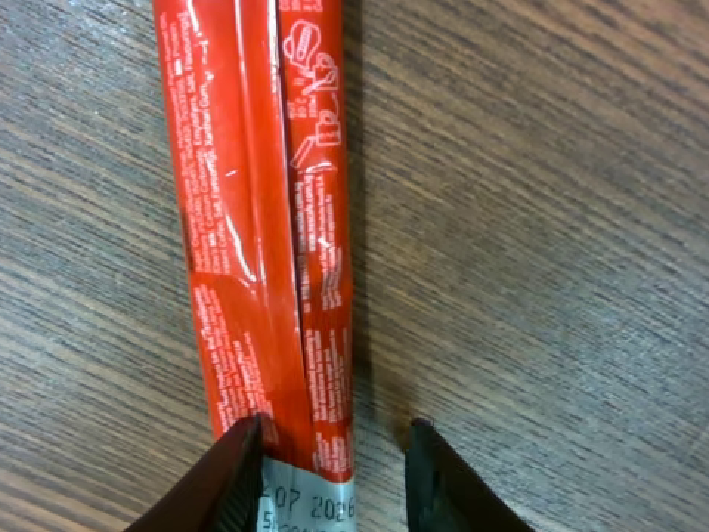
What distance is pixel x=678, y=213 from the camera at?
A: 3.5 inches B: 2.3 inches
A
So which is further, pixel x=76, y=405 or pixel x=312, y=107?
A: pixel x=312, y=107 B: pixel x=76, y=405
B
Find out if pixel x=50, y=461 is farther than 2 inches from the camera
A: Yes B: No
A
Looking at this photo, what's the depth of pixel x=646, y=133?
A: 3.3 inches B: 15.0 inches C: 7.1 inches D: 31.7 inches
A
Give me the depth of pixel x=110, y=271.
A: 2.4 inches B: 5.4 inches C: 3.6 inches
C
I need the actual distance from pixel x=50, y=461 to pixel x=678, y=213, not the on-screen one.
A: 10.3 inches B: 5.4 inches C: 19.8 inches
B
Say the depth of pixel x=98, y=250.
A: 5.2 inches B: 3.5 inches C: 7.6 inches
B
